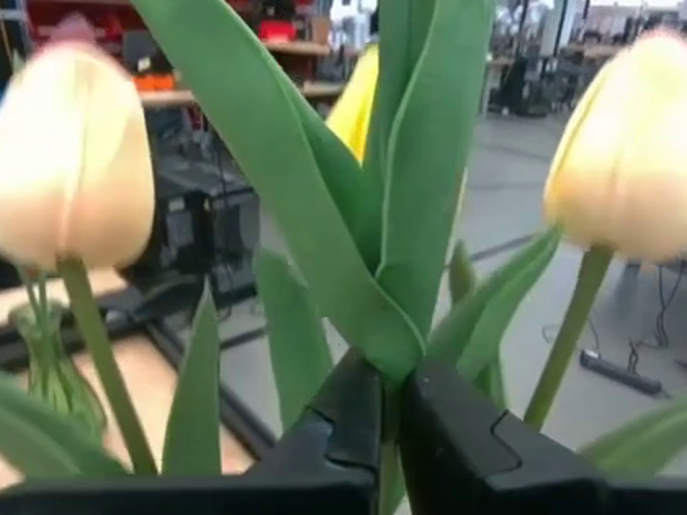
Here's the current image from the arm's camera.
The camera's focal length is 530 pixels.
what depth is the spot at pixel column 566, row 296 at From the lens, the spot at pixel column 566, row 296 is about 262.9 cm away.
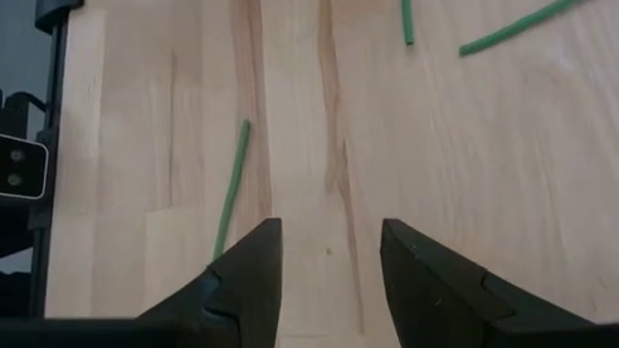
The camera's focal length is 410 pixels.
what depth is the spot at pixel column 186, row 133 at From the lens, the spot at pixel column 186, row 133 is about 27.0 cm away.
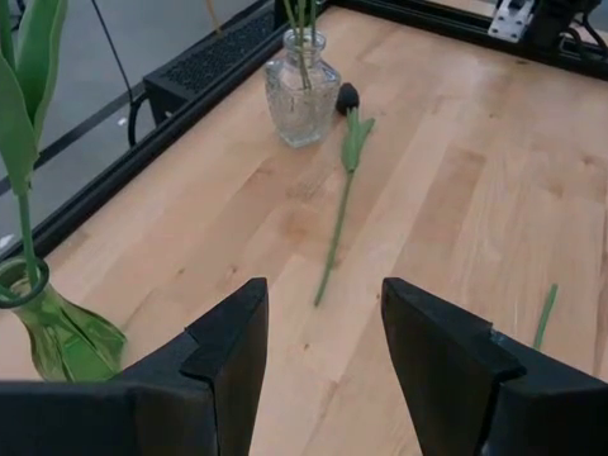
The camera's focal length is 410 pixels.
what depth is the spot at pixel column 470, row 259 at From the lens, the spot at pixel column 470, row 259 is about 42.3 cm away.
